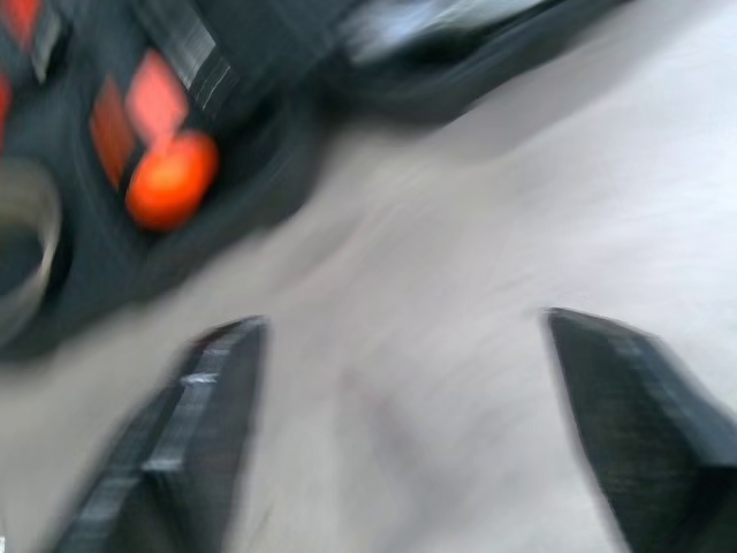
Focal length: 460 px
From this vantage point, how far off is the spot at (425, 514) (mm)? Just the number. 105
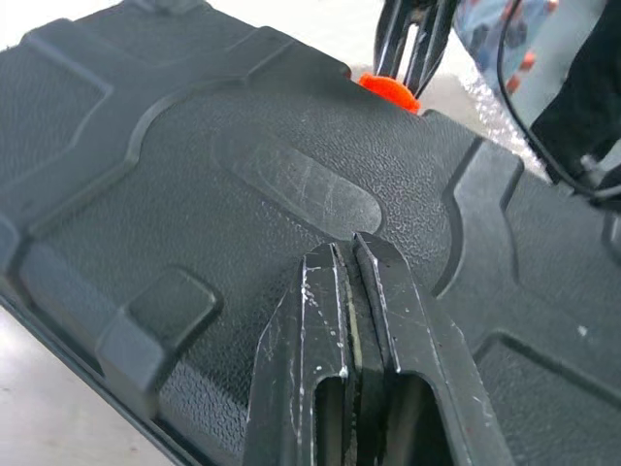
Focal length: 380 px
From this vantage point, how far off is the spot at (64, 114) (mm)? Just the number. 128
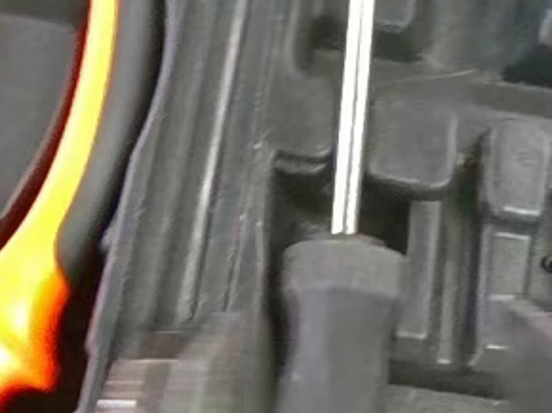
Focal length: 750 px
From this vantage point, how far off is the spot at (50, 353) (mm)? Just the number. 117
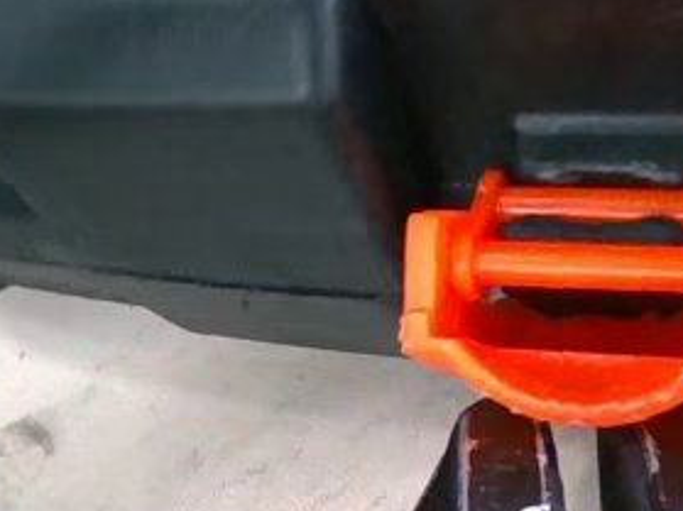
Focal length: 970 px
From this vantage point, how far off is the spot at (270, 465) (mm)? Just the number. 120
